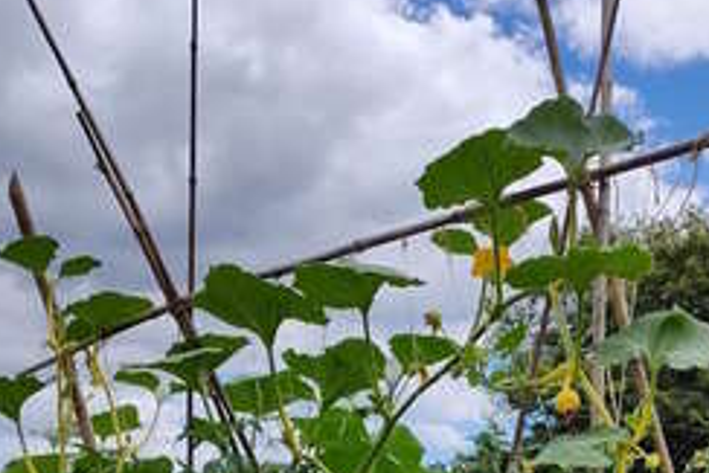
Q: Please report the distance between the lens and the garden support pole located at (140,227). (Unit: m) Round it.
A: From the lens, the garden support pole located at (140,227) is about 3.7 m away.
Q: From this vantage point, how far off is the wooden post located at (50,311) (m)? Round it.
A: In camera coordinates, the wooden post located at (50,311) has a depth of 3.8 m.
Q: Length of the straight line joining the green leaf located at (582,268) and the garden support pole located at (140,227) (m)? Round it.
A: As the crow flies, the green leaf located at (582,268) to the garden support pole located at (140,227) is 1.1 m.
